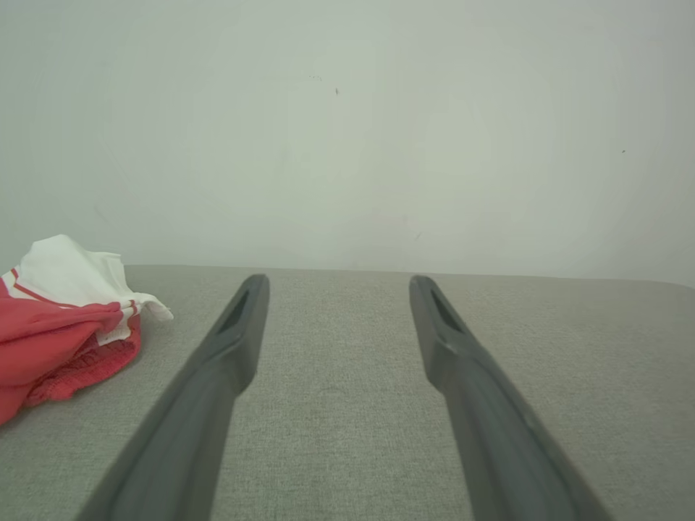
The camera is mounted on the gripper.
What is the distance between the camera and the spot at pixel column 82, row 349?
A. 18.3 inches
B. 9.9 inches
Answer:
B.
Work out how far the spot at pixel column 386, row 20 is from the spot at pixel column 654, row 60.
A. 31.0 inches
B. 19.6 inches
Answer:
B.
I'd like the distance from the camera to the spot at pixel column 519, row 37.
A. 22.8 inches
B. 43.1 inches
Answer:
A.
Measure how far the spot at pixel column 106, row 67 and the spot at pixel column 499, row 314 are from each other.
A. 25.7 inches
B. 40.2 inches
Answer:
A.
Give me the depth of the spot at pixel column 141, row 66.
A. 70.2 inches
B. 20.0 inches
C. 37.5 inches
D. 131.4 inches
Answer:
B.
